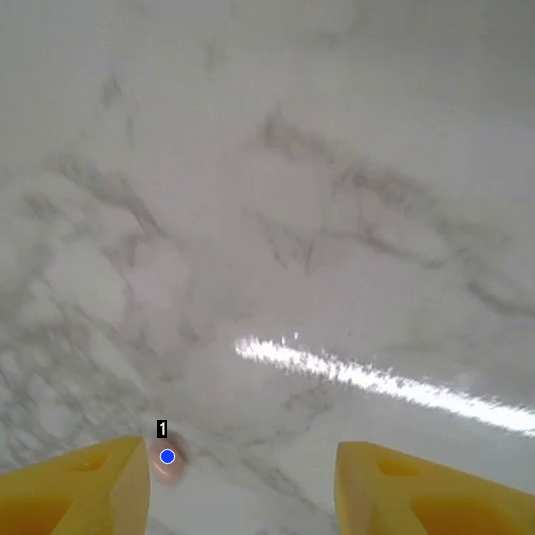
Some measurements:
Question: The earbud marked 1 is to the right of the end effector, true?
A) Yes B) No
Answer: B

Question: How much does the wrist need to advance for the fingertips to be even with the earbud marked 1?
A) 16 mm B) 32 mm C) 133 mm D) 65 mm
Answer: C

